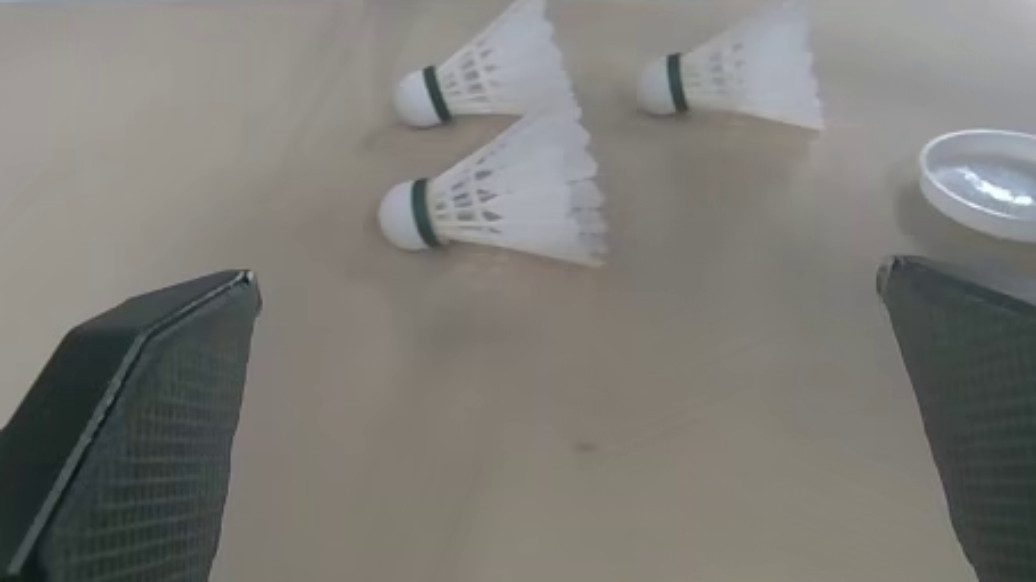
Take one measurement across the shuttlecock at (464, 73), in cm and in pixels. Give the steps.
True size ≈ 7.6 cm
Edges: (395, 95), (558, 46)
Apparent size = √((558 − 395)² + (95 − 46)²) = 170 px
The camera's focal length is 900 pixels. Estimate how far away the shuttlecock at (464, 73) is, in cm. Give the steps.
Distance = focal length × true size ÷ apparent size = 900 × 7.6 ÷ 170 = 40.2 cm
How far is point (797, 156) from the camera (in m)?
0.38
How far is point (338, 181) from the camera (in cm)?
37.7
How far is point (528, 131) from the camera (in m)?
0.32
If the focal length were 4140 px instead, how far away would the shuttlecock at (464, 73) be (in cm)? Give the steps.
Distance = focal length × true size ÷ apparent size = 4140 × 7.6 ÷ 170 = 185.1 cm
